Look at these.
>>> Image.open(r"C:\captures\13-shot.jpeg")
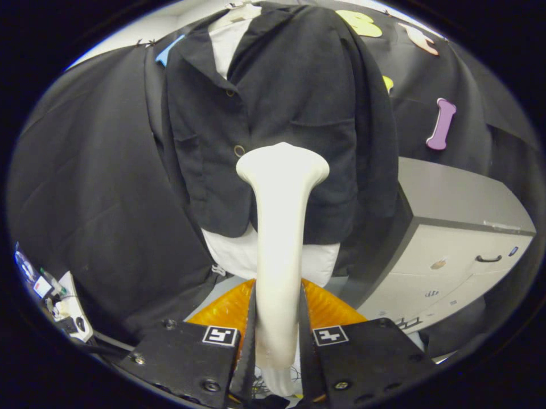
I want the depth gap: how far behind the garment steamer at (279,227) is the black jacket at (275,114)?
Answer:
Around 9.8 centimetres
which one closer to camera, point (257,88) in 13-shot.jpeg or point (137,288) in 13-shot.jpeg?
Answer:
Point (257,88) in 13-shot.jpeg
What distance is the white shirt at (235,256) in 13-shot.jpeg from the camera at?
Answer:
Around 39.2 centimetres
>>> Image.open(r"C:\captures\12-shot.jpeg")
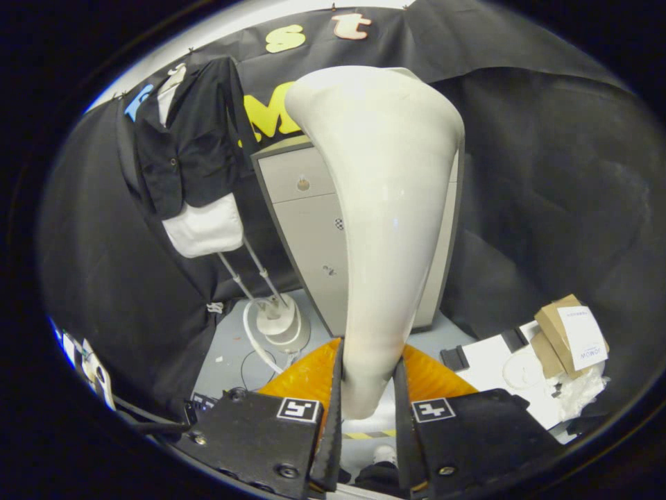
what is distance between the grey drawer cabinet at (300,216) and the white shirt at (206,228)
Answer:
Around 30.4 centimetres
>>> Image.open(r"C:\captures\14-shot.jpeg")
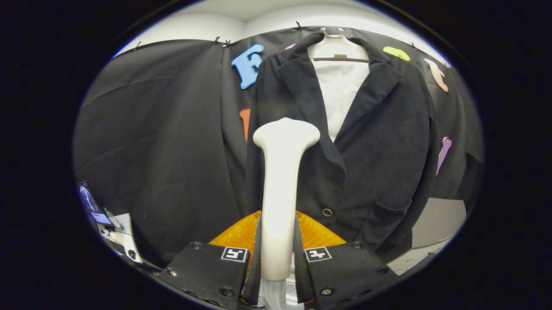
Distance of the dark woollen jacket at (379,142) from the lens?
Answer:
Around 18.7 centimetres
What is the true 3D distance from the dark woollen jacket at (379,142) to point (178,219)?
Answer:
Around 112.3 centimetres
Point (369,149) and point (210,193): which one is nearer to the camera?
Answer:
Point (369,149)
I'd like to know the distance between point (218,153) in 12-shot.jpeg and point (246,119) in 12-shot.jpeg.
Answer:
Around 15.1 centimetres
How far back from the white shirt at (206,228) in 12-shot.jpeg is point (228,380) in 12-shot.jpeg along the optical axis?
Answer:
Around 42.1 centimetres
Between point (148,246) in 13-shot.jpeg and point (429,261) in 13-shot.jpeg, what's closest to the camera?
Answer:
Point (429,261) in 13-shot.jpeg
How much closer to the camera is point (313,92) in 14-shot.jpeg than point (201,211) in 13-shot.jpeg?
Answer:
13.2 centimetres
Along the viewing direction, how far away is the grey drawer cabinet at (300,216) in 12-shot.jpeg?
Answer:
Around 58.3 centimetres
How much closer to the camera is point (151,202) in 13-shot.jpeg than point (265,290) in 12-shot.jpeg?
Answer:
36.9 centimetres
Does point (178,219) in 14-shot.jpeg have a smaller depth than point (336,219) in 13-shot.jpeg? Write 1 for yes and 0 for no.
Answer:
0
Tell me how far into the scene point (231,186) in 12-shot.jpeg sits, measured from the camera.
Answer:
Around 56.2 centimetres
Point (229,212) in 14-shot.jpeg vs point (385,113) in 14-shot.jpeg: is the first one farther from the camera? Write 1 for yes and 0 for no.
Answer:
1
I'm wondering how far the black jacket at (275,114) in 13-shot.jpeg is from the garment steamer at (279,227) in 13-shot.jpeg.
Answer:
Around 19.1 centimetres
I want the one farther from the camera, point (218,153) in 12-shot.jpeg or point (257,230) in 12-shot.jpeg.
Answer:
Point (257,230) in 12-shot.jpeg
